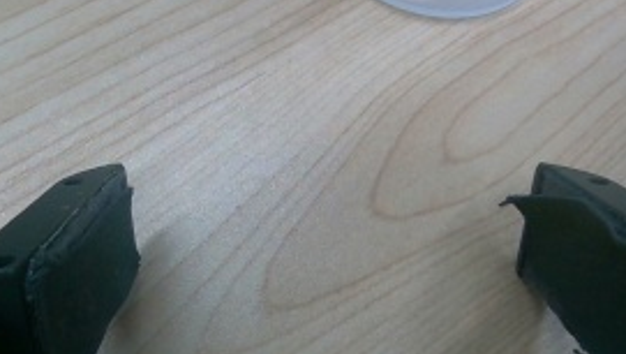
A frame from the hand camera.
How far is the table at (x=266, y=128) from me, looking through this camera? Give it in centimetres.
11.7 centimetres from the camera.

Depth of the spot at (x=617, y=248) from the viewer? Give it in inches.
Maybe 2.7 inches.

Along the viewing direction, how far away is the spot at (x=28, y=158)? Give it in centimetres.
11.1 centimetres.

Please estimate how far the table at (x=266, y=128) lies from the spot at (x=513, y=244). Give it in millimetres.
Looks like 60 millimetres.

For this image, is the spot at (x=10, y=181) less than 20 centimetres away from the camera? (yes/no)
yes

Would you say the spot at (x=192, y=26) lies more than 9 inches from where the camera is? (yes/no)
no

